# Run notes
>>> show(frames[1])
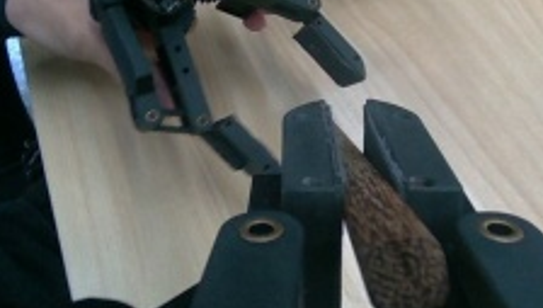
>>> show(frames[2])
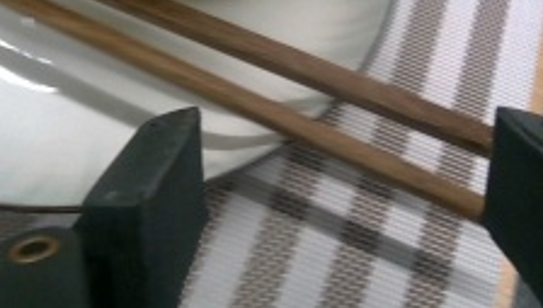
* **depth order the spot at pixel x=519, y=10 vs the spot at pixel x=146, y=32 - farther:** The spot at pixel x=519, y=10
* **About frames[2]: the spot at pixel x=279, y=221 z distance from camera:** 15 cm
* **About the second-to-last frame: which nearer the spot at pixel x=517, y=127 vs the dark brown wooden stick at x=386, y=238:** The dark brown wooden stick at x=386, y=238
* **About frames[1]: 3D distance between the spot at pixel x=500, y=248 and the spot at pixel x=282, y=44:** 29 cm
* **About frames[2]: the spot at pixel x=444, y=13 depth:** 18 cm
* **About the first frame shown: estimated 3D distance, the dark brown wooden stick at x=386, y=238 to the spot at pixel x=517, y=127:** 25 cm
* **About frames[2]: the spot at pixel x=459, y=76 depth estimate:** 18 cm
